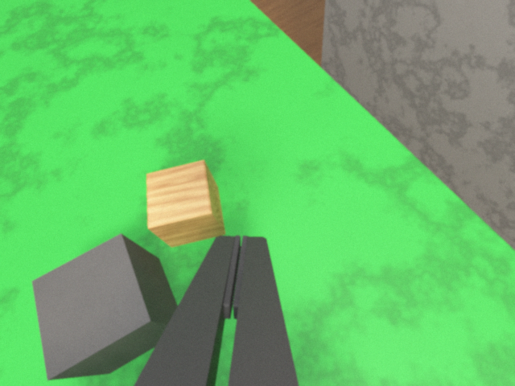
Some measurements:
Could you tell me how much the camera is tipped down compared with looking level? 62°.
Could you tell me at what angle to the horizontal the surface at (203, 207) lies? 0°.
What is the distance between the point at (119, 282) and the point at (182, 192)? 5 centimeters.
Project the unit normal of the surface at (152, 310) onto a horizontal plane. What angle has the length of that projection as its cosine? 0°.
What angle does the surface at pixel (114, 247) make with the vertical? 90°.
